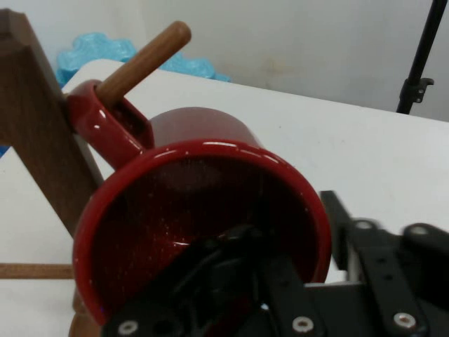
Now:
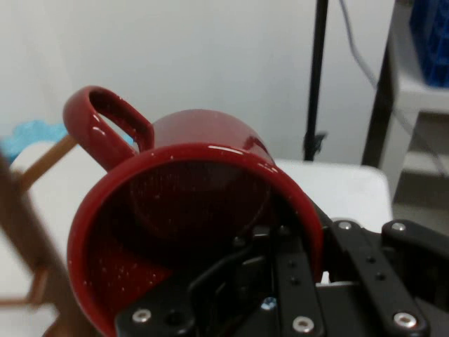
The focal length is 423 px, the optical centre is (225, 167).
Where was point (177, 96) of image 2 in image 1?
[252, 20]
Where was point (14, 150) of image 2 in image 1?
[72, 66]
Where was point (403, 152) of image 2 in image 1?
out of view
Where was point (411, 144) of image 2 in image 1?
out of view
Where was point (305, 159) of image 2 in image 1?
[399, 110]
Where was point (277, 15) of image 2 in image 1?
out of view
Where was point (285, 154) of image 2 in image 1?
[366, 99]
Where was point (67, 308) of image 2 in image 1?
hidden
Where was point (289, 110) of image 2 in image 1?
[382, 48]
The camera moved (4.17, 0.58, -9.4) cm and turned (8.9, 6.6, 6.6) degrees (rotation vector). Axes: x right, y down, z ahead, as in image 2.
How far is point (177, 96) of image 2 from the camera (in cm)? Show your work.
Match in image 1: (252, 20)
Lens distortion: small
Corrected for the turn = (252, 20) rotated by (-8.9, -6.6, -6.6) degrees = (190, 91)
Disparity in x = 190 − 177 = 13 px
Pixels from centre = 190 − 225 = -35 px
Depth = (focal length × move right − pixels from centre × move ahead) / disparity = (423 × 4.17 − (-35) × (-9.4)) / 13 = (1763.91 − 329) / 13 = 1434.91 / 13 = 110.4 cm
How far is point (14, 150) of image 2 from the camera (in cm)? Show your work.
Match in image 1: (72, 66)
Lens distortion: small
Corrected for the turn = (72, 66) rotated by (-8.9, -6.6, -6.6) degrees = (11, 152)
Disparity in x = 11 − 14 = -3 px, too small to triangulate
Depth by eye ≈ 78.1 cm
